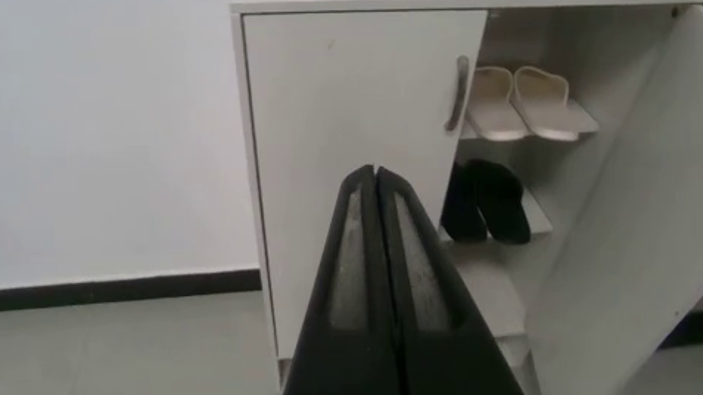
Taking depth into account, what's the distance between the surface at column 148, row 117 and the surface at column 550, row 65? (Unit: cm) 71.4 cm
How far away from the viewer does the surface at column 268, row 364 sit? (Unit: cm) 104.6 cm
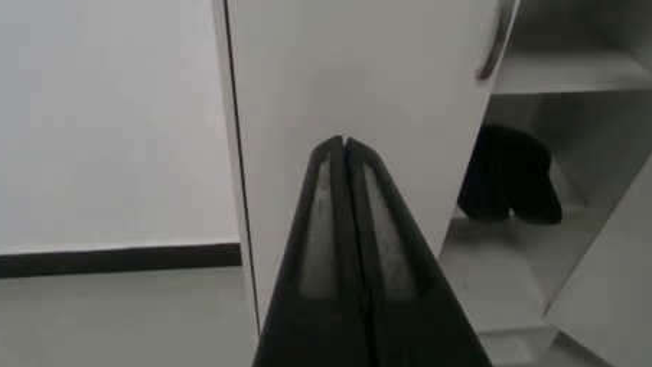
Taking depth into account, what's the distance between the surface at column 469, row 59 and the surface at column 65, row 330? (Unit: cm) 91.9 cm
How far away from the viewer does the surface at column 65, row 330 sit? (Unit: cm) 93.6 cm
